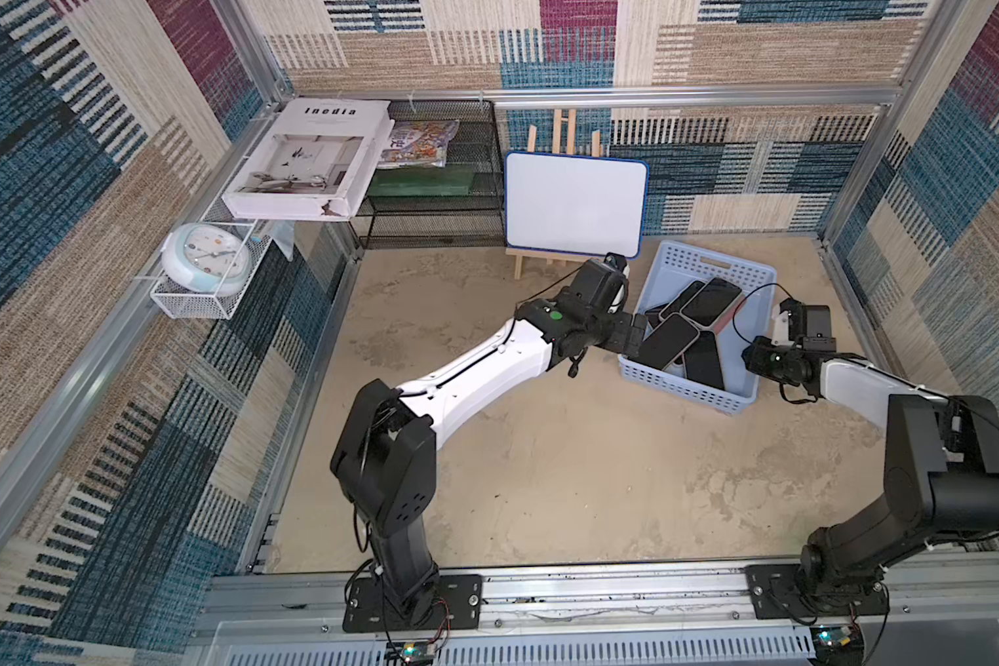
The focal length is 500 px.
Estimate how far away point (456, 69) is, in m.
0.928
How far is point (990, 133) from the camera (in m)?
0.780
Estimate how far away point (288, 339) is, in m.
0.989
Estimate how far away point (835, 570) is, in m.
0.638
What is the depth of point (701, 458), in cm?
88.9
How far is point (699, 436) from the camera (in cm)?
90.4
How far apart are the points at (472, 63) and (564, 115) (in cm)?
19.8
